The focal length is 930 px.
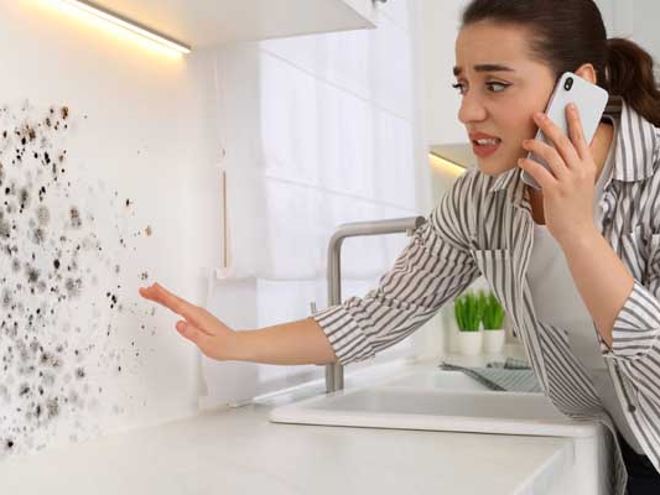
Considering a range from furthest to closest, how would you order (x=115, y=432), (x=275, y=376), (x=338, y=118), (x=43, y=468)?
(x=338, y=118), (x=275, y=376), (x=115, y=432), (x=43, y=468)

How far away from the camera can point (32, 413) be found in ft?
3.71

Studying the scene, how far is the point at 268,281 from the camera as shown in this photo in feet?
5.51

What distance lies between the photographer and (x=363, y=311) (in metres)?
1.44

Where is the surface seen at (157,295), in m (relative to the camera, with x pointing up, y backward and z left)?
(-0.07, -1.32, 0.24)

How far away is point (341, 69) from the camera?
202cm

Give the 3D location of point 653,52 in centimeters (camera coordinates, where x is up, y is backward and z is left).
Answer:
(59, -282, -97)

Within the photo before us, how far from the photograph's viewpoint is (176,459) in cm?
108

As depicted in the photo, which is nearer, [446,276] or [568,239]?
[568,239]

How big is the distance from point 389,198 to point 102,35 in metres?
1.11

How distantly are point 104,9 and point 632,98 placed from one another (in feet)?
2.38

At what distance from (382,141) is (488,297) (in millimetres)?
893

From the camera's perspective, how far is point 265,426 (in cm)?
135

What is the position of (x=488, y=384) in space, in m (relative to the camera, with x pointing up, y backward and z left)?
(-0.31, -2.11, -0.36)

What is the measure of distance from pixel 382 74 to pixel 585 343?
1.18 m

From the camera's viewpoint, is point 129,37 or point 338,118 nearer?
point 129,37

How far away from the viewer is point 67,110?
122 cm

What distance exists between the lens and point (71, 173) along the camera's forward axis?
1219 mm

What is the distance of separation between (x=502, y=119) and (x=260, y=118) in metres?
0.57

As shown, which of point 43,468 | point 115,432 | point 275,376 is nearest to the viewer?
point 43,468

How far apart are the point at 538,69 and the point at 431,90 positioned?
4.91ft

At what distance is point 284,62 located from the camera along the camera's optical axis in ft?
5.65
